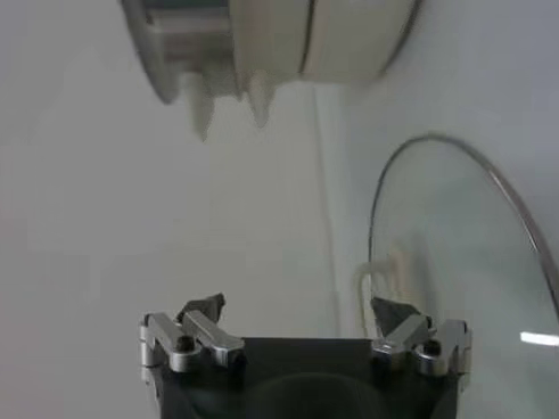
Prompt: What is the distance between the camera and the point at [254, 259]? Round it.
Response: roughly 68 cm

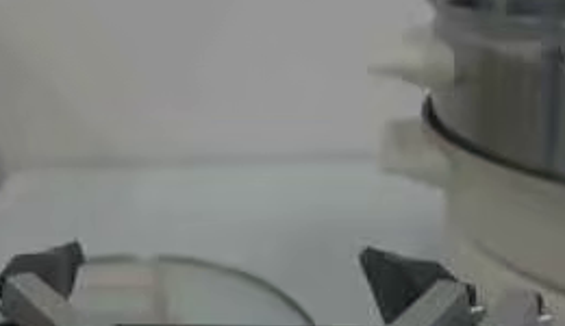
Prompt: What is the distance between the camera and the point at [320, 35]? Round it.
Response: roughly 76 cm

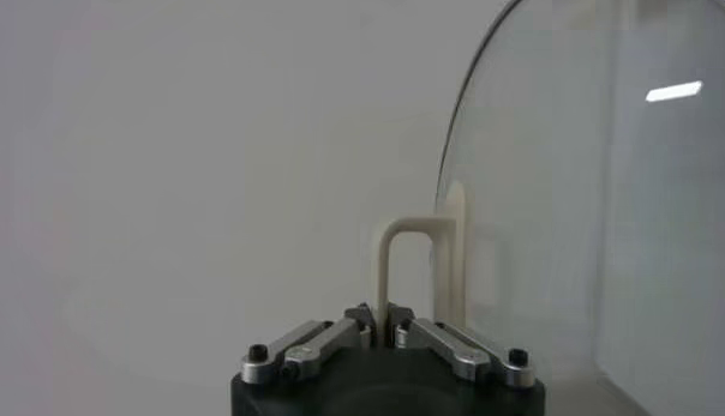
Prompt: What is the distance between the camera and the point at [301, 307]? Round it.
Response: roughly 62 cm

